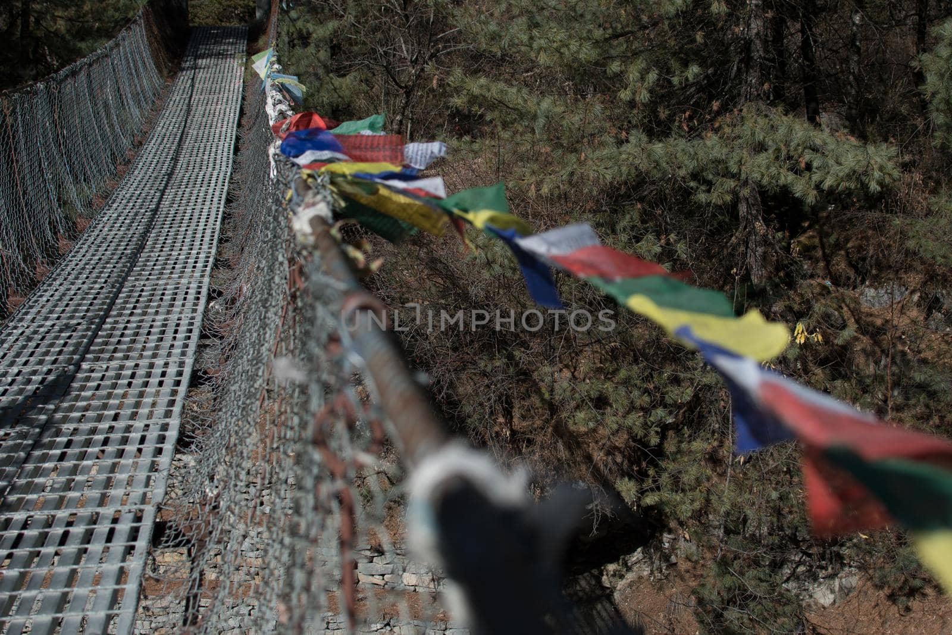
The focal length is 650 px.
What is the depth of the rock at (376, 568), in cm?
623.8
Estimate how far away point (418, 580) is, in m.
6.203
